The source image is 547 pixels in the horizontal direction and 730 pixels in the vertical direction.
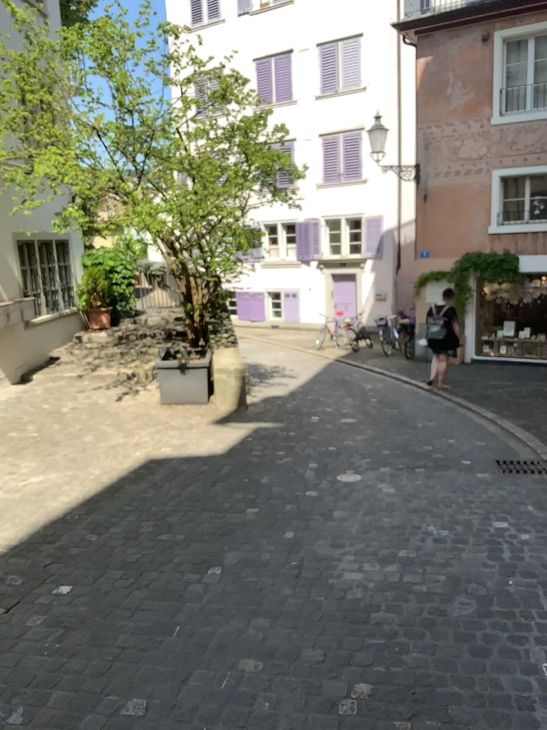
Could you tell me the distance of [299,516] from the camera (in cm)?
406

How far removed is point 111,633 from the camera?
8.97 ft

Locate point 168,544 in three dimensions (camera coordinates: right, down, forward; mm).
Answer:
(-636, 1084, 3670)

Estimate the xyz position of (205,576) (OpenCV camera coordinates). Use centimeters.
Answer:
(-37, 112, 324)

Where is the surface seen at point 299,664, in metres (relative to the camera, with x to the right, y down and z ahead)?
(0.10, 1.20, 2.44)

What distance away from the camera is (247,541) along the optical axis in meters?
3.67

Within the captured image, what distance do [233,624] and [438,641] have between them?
2.92ft

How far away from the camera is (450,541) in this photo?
3.55 m

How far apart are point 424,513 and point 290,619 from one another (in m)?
1.54

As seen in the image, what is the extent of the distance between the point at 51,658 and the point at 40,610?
0.46 m

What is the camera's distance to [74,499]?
457 cm

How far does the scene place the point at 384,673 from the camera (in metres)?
2.35

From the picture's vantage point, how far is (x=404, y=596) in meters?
2.94

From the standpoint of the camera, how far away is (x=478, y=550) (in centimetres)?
342

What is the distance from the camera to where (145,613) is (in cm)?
289
